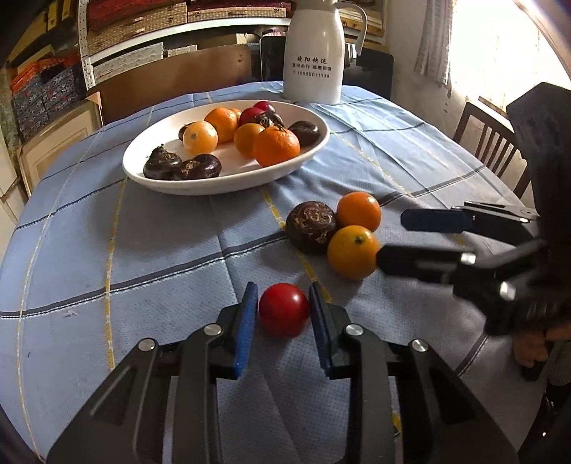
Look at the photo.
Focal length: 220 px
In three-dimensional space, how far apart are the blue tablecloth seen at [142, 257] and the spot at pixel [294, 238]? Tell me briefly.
4.9 inches
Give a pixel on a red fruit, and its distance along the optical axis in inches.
[283, 309], 4.3 inches
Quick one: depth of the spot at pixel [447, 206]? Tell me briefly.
Close to 8.3 inches.
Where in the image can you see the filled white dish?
[221, 178]
